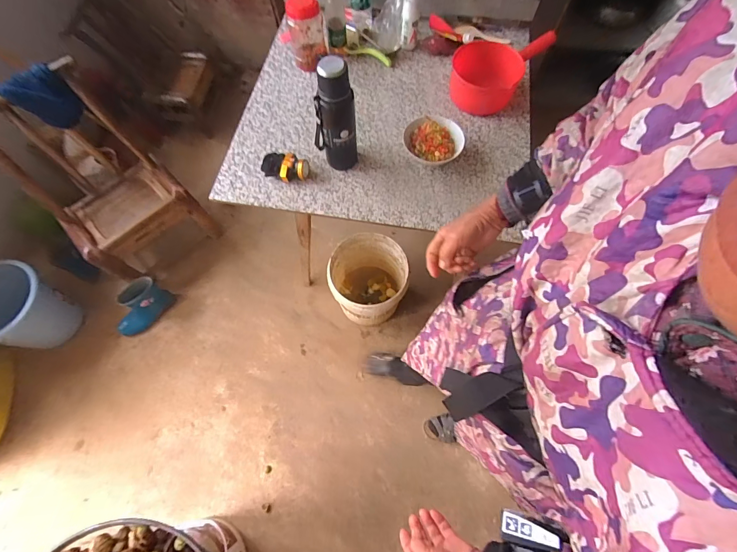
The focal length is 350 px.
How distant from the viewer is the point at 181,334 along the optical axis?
139.2cm

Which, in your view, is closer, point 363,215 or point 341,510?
point 363,215

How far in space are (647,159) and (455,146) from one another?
2.341 feet

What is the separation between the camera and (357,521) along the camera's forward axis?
1144 millimetres

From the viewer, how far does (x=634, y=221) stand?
0.198 m

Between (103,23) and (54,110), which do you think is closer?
(54,110)

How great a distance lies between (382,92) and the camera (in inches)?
39.85

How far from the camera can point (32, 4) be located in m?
1.464

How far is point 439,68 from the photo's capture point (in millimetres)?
1048

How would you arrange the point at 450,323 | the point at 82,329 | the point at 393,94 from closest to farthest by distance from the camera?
the point at 450,323 → the point at 393,94 → the point at 82,329

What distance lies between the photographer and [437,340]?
2.111 feet

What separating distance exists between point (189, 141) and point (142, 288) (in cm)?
89.8

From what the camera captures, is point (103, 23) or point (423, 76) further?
point (103, 23)

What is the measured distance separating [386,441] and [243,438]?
0.508 m

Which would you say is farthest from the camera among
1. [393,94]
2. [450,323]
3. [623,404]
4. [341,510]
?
[341,510]

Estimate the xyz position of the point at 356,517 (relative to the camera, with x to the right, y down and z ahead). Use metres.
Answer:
(-0.039, 0.798, 1.147)

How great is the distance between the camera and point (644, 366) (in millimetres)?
169

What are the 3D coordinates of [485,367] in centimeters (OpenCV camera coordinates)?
(13.8, 10.8, 40.9)

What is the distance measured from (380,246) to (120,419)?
1150 mm

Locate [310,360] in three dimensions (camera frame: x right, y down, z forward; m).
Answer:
(-0.223, 0.327, 1.339)

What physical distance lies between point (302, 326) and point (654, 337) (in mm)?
1302

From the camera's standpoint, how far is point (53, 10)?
1513 mm

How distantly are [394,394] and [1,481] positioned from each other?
4.525 ft
